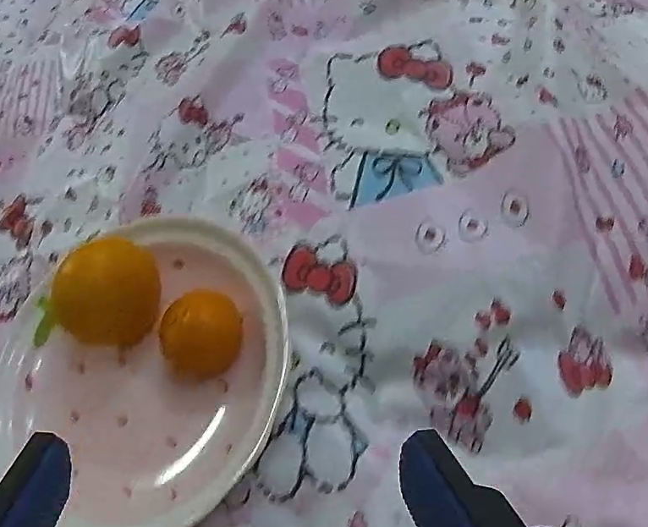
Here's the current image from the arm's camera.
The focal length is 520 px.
Measured from the camera, the surface at (257, 13) is 37.9 centimetres away.
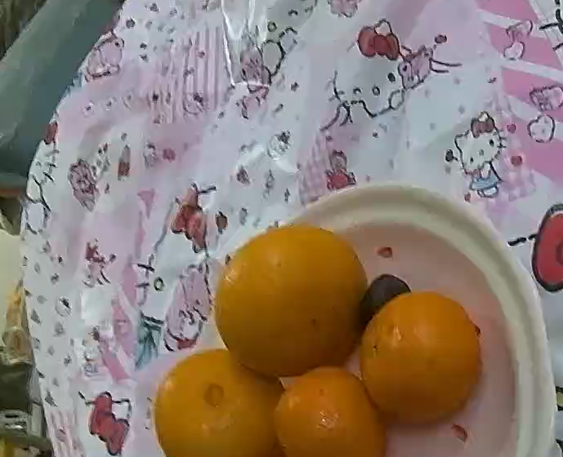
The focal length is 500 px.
Measured from the camera, the surface at (507, 452) is 12.9 centimetres away.
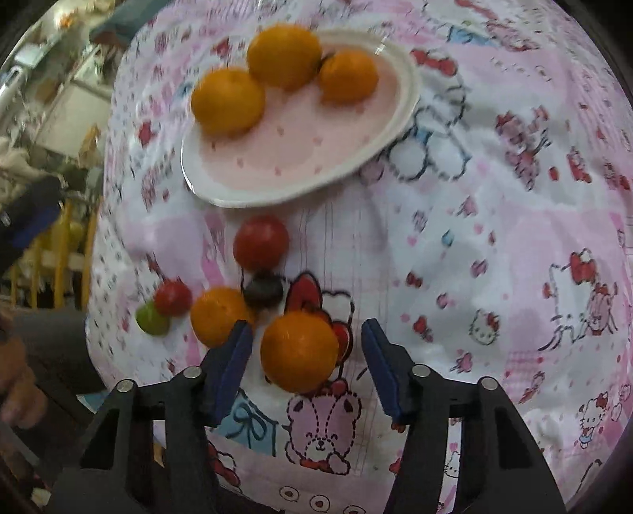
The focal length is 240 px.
Measured from the camera, the surface at (488, 213) is 10.3 centimetres away.
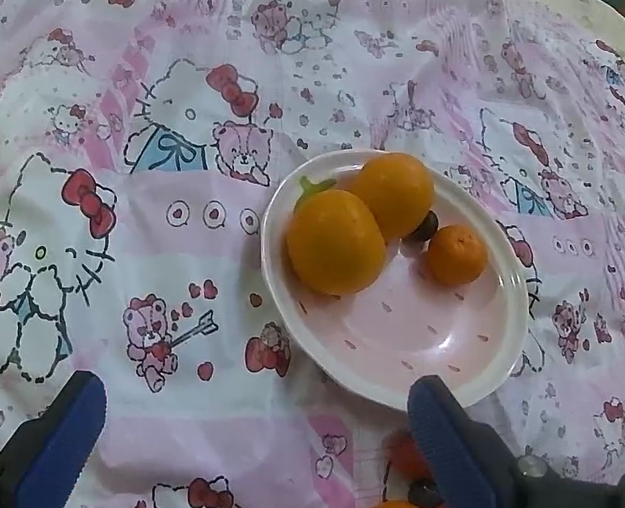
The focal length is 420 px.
Measured from the camera, the surface at (183, 426) is 19.6 centimetres away.
